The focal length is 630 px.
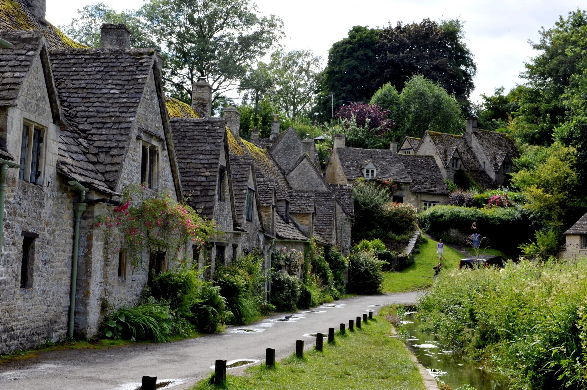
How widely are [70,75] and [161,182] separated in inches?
152

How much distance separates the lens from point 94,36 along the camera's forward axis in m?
54.1

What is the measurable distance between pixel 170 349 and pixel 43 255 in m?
3.48

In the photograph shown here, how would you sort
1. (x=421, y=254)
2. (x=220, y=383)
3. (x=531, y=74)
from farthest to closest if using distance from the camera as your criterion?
(x=531, y=74), (x=421, y=254), (x=220, y=383)

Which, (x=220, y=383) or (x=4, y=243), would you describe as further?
(x=4, y=243)

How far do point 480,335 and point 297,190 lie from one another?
82.8ft

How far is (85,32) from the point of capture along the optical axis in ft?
181

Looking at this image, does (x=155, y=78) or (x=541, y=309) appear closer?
(x=541, y=309)

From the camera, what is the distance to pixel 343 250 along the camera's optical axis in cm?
4312

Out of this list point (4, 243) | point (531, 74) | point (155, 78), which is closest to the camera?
point (4, 243)

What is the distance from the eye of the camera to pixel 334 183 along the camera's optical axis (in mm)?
59312

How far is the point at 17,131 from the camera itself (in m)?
12.2

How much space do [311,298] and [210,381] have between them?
2008 cm

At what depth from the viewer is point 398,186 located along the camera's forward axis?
199 ft

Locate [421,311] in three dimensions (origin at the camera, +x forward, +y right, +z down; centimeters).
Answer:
(2530, 520, 471)

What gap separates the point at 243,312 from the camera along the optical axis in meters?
20.8

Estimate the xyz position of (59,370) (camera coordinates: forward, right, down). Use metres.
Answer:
(10.55, -3.95, 2.97)

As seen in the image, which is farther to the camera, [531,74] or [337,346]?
[531,74]

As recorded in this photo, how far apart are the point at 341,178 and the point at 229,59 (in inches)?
624

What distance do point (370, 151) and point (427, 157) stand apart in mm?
6558

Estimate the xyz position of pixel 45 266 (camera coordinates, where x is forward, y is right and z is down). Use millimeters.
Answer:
(13031, -5160, 1498)

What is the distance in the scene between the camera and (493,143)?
71312 millimetres

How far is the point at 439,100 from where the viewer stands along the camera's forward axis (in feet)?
243
